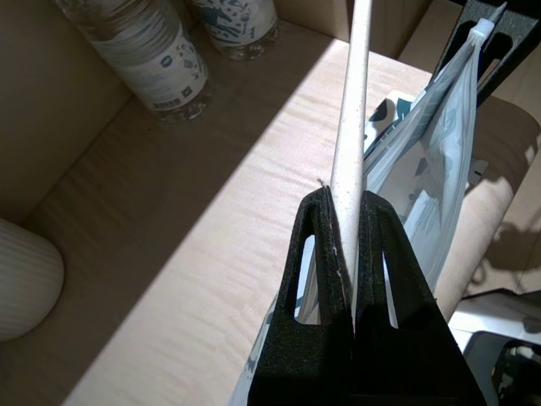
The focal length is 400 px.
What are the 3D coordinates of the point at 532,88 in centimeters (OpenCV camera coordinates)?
(76.0, -33.3, 111.0)

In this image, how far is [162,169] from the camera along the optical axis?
0.377m

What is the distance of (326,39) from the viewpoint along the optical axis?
0.395 m

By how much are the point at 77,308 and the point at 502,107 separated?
385mm

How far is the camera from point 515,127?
0.312 m

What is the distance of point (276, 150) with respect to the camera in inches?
14.04

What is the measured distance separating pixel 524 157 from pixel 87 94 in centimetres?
38.2

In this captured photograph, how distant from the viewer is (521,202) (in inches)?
39.26

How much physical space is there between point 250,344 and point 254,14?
0.279 meters

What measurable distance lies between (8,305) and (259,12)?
12.07 inches

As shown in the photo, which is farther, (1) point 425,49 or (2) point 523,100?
(1) point 425,49

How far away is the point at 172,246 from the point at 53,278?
9.6 centimetres

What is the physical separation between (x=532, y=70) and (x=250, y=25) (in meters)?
1.126

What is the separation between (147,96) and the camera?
14.13 inches

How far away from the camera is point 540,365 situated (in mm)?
678

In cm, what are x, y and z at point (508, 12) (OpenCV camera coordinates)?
(11.8, -9.5, 19.1)

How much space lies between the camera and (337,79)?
0.372 m

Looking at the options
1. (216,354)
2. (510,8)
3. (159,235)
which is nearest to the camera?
(510,8)

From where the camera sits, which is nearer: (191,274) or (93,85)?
(191,274)

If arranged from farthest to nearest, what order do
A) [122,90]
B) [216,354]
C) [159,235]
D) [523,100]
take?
[523,100] > [122,90] > [159,235] > [216,354]

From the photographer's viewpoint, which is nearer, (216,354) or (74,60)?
(216,354)

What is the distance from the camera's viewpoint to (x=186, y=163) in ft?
1.225

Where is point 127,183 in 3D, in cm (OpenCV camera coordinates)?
(-12.7, -1.7, 37.9)
